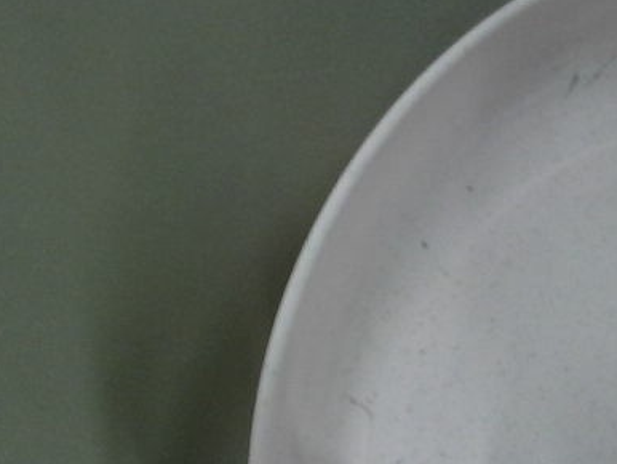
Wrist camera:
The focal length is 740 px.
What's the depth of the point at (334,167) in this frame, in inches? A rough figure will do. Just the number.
7

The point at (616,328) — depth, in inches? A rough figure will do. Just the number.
7

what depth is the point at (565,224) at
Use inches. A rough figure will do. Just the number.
7

